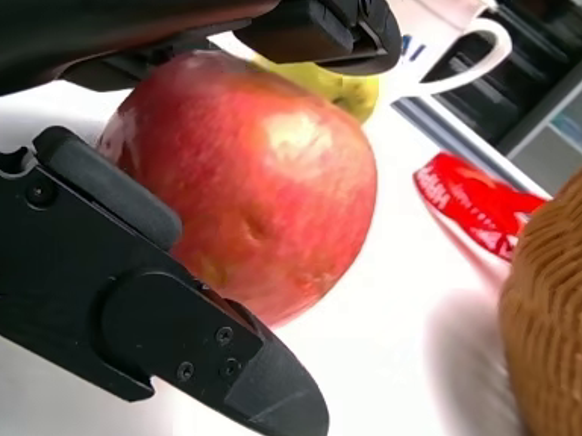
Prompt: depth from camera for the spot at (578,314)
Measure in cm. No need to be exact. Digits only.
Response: 18

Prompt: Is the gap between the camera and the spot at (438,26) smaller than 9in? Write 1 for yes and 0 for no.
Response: 0

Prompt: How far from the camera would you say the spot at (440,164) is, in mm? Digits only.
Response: 345

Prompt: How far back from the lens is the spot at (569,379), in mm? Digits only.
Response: 186

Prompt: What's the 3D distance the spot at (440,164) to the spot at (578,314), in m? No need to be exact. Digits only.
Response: 0.17

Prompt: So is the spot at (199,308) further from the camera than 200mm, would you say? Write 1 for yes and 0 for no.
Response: 0

